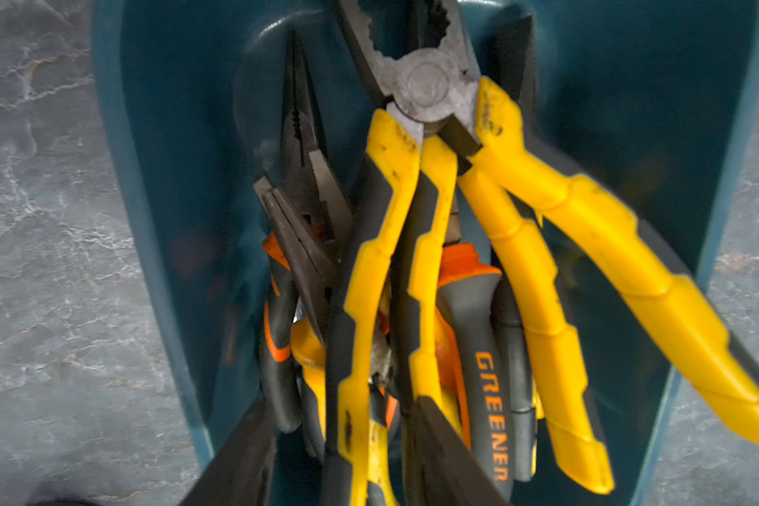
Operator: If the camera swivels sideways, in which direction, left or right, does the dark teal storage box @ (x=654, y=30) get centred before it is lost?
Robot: Right
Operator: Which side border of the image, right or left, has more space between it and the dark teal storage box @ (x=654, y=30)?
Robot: Left
